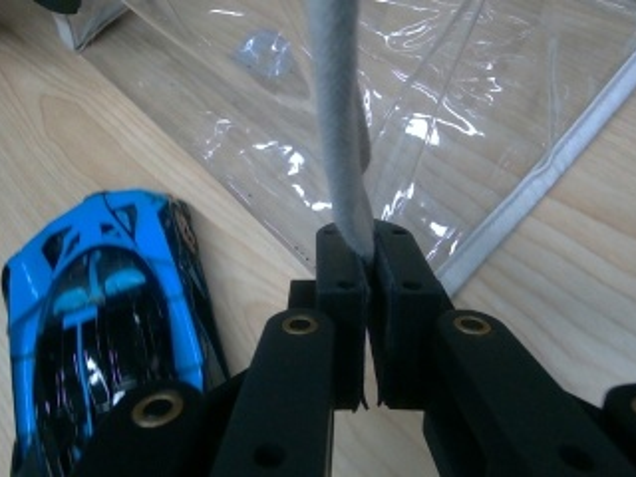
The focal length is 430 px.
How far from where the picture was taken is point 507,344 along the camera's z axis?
67mm

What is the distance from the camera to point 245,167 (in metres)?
0.19

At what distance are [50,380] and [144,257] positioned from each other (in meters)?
0.05

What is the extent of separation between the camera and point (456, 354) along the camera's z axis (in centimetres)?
6.5

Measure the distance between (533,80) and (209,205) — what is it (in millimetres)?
157

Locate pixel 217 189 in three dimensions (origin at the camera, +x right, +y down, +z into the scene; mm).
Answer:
(-44, -21, 190)

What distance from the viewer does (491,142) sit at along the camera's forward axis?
184 mm

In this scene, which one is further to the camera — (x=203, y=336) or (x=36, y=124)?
(x=36, y=124)

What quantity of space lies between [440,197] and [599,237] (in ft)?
0.20

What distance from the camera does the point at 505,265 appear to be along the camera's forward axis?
0.525 ft

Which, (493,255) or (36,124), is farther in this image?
(36,124)

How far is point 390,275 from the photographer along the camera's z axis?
0.271 ft

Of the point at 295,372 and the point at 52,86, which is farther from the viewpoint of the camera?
the point at 52,86

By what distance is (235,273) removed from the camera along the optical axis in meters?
0.17

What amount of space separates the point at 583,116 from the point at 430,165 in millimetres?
70

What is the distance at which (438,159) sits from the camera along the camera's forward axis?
0.602ft

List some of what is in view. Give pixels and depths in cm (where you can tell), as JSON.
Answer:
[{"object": "blue toy car", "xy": [100, 322], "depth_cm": 14.1}, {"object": "strip", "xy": [338, 130]}]

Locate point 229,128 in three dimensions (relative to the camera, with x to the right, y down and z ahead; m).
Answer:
(-0.042, -0.052, 0.205)
